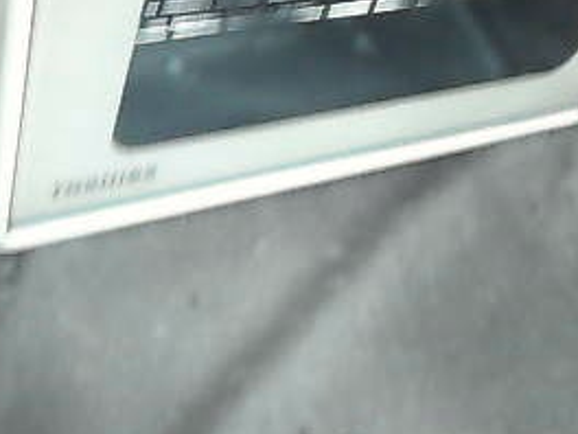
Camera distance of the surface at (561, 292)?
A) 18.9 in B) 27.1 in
A
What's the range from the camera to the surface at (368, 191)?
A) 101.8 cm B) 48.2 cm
B
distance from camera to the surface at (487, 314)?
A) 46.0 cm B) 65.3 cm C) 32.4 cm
A
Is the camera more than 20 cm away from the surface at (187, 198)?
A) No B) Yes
B
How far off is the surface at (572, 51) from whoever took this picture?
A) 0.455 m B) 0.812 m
A
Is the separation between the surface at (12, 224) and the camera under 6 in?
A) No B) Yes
A
